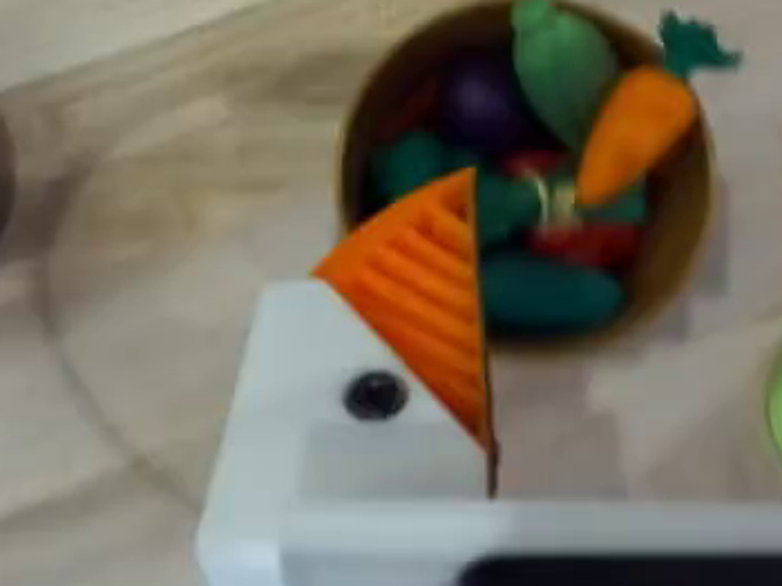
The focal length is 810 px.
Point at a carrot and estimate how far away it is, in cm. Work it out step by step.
Pixel: (646, 119)
Edge pixels: (613, 89), (678, 140)
Span in the image = sqrt((678 - 613)^2 + (140 - 89)^2) = 83 px
Physical span: about 3.2 cm
Depth = focal length * physical span / span in the image = 810 * 3.2 / 83 = 31.2 cm
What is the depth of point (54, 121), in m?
0.384
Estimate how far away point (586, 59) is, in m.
0.309
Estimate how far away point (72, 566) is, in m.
0.367
